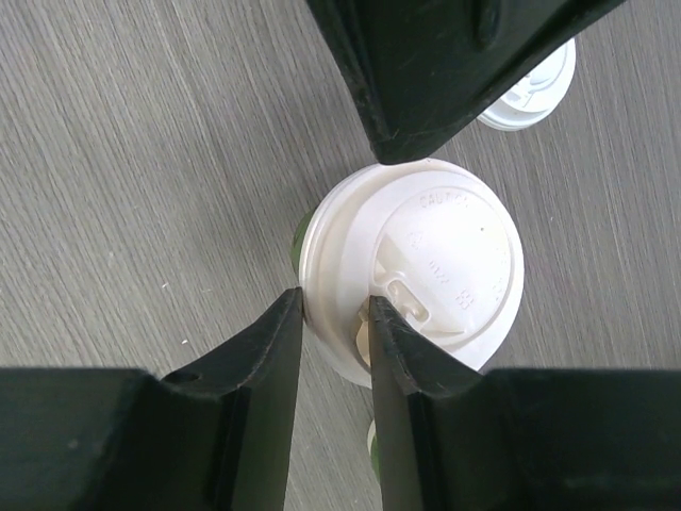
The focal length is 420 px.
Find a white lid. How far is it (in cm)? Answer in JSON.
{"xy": [535, 96], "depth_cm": 26.6}
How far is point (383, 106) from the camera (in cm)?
8.0
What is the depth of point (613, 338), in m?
0.33
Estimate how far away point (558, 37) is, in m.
0.07
